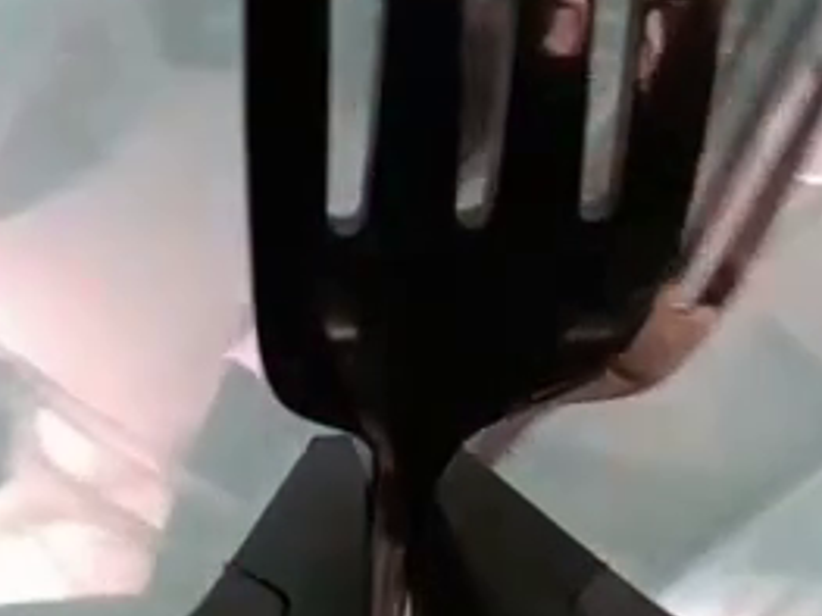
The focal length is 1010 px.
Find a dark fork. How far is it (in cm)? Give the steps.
Position in the image: (442, 317)
Edge pixels: (253, 238), (684, 250)
Apparent size = √((684 − 253)² + (250 − 238)²) = 431 px
Real size ≈ 3.7 cm
Distance from the camera = focal length × real size / apparent size = 1010 × 3.7 / 431 = 8.7 cm
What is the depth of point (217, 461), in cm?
19.6
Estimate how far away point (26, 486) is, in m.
0.207
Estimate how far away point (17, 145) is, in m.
0.168
